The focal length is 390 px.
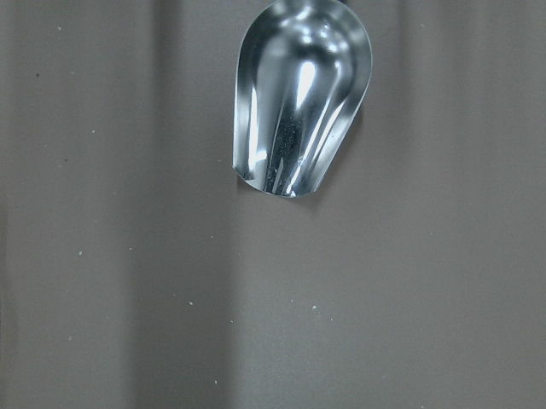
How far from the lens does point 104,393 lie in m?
0.334

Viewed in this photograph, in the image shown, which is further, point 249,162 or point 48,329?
point 48,329

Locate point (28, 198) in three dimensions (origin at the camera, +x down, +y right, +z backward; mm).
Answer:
(-4, -209, -335)

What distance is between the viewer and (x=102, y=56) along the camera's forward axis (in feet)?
1.086

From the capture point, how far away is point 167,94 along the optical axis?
33.0 cm

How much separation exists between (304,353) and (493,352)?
15.4 centimetres

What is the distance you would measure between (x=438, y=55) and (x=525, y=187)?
12.9 centimetres

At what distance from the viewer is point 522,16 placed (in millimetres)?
318

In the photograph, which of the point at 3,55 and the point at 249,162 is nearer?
the point at 249,162

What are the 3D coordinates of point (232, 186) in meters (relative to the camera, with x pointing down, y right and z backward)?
(-0.014, -0.035, -0.329)

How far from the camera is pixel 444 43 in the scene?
0.321 metres

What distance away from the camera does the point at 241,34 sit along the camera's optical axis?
1.071 feet

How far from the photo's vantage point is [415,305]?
324 millimetres

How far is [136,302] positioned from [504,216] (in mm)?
313

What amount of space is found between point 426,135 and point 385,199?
63mm

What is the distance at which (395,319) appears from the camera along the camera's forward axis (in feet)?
1.066

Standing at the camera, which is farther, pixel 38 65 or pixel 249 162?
pixel 38 65

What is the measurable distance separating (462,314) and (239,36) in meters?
0.294

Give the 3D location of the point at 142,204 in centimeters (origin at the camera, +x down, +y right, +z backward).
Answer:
(0.1, -11.1, -33.2)

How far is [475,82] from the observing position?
1.049 feet

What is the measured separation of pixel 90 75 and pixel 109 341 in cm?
22.5
